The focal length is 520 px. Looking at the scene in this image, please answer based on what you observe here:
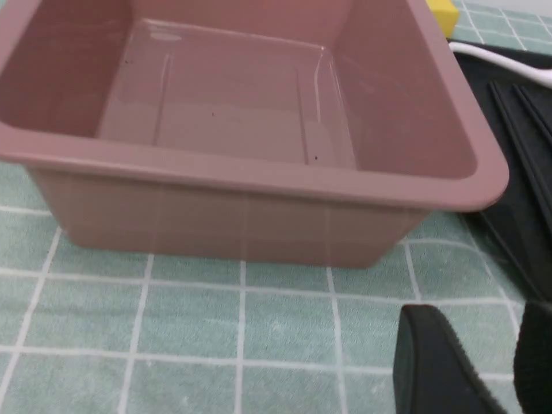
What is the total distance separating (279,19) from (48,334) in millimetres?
312

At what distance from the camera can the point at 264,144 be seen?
0.343 m

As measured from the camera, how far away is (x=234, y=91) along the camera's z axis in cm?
38.0

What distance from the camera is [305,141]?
0.354 m

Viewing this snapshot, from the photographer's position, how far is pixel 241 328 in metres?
0.243

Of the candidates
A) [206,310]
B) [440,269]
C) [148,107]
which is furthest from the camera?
[148,107]

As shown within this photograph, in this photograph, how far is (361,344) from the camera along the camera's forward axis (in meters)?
0.250

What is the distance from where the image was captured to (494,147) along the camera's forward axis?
234mm

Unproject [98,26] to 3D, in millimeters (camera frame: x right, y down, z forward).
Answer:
(-112, -114, 331)

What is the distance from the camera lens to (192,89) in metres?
0.373

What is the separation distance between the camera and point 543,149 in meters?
0.400

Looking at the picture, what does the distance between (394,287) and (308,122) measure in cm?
14.5

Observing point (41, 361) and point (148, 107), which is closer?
point (41, 361)

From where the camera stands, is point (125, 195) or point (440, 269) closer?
point (125, 195)

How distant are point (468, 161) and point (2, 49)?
20.2 centimetres

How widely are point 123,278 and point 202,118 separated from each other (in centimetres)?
14.0

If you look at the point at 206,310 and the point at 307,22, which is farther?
the point at 307,22

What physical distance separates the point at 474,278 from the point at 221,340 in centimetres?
14.9

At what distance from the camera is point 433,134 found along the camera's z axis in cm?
26.8

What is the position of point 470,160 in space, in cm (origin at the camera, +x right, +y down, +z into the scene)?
(8.7, -2.1, 23.2)

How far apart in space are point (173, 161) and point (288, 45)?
289 mm

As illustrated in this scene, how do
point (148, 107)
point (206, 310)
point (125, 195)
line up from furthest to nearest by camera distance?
point (148, 107) → point (206, 310) → point (125, 195)

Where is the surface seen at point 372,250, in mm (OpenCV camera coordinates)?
(48, 22, 259)
